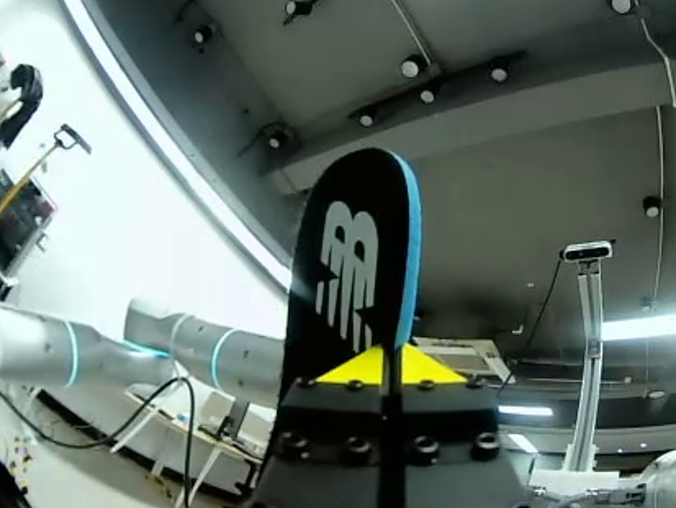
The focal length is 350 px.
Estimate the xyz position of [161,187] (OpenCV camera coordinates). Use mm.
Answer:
(-1631, -558, 2814)

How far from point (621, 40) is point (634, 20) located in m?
0.160

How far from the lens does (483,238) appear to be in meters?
2.855

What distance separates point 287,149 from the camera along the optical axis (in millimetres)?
3058

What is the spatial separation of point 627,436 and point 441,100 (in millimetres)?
5978

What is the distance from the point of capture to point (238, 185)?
3.031 meters

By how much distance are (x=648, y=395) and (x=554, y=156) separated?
388.6cm

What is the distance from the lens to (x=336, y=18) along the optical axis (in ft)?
6.402

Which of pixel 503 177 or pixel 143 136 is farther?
pixel 143 136

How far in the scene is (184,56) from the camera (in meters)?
2.522

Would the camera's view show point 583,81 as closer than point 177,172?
Yes

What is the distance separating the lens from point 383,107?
2290 mm

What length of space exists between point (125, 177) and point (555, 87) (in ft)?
10.581

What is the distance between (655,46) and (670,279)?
2251mm

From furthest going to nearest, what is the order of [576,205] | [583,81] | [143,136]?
[143,136] → [576,205] → [583,81]

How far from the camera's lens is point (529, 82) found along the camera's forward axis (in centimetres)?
146.9

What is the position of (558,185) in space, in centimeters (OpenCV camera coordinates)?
(158.5, -47.3, 209.0)

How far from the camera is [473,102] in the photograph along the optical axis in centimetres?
168.8

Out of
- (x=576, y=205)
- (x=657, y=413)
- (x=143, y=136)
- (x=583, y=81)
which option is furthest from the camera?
(x=657, y=413)

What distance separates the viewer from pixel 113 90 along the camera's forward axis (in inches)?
94.77

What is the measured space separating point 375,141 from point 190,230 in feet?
6.197

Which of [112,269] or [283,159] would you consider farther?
[283,159]

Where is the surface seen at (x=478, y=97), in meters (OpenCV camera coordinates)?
(0.777, -0.880, 1.683)
